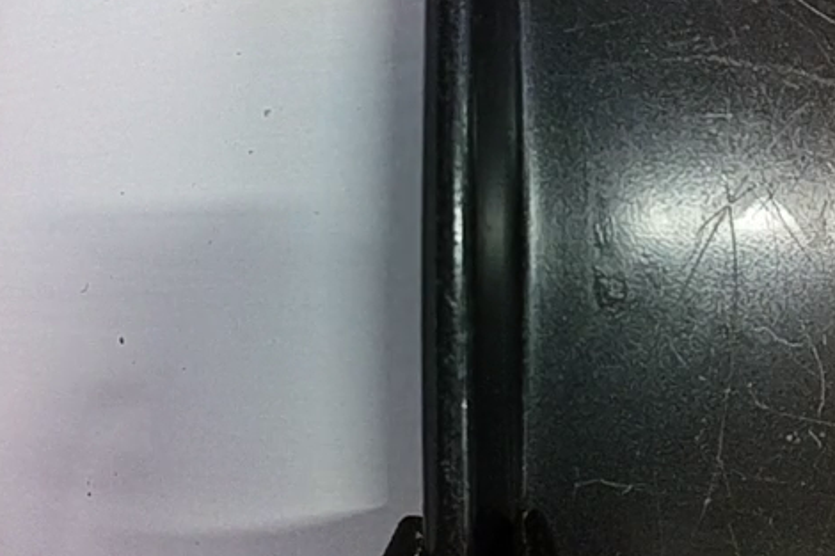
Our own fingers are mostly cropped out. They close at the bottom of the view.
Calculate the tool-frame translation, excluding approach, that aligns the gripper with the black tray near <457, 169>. left 1 mm / up 60 mm
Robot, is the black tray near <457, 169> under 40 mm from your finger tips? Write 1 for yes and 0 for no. 0
